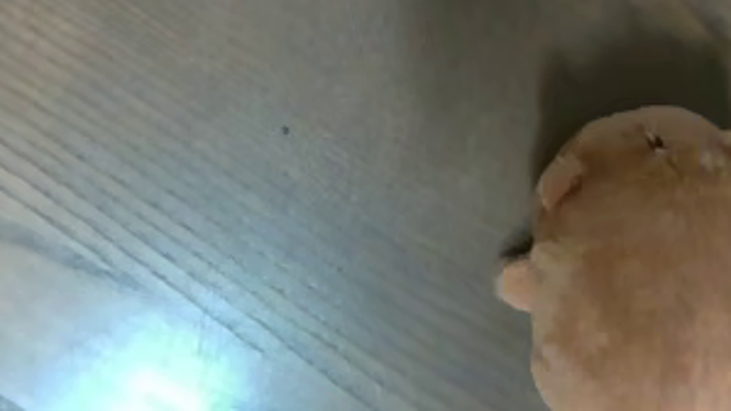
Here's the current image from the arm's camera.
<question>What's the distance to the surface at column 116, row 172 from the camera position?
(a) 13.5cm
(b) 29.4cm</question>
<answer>(b) 29.4cm</answer>
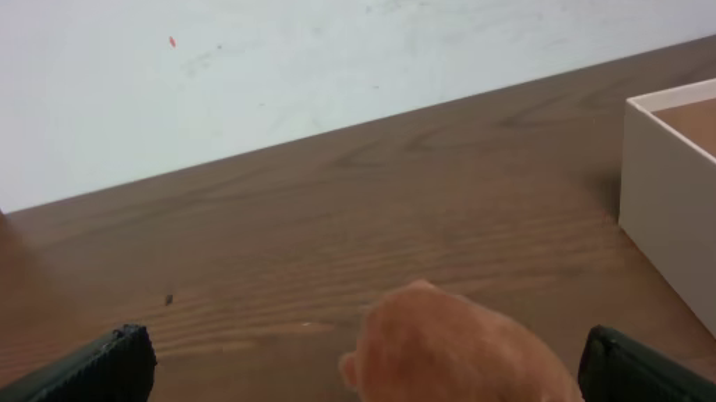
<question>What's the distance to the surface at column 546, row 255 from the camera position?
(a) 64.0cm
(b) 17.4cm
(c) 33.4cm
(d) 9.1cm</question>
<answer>(c) 33.4cm</answer>
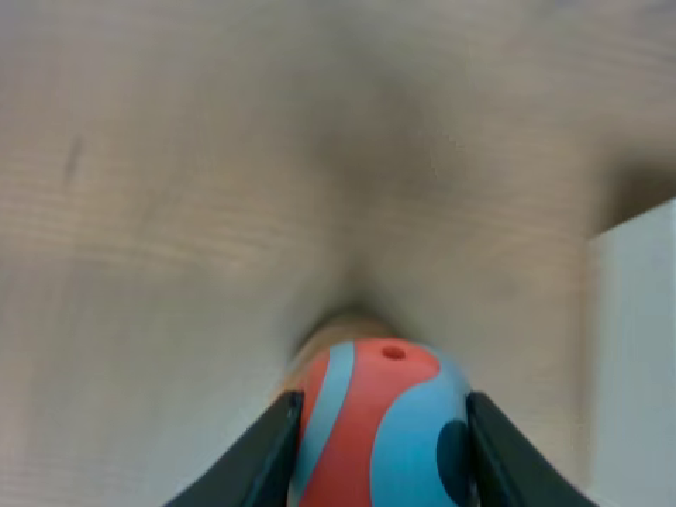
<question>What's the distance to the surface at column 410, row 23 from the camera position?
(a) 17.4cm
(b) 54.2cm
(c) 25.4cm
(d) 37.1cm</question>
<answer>(d) 37.1cm</answer>
